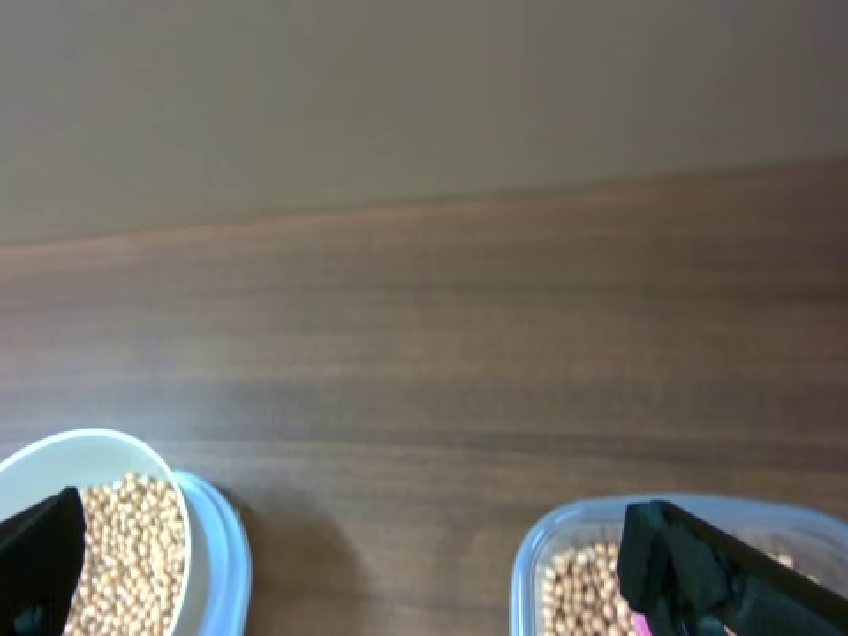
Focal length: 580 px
Query: What lateral offset separates the bowl at <87, 456> from the gripper's fingertips?
Result: Left 17.1cm.
Query: Guess how far the bowl at <87, 456> is from the lens.
Result: About 35.2cm.
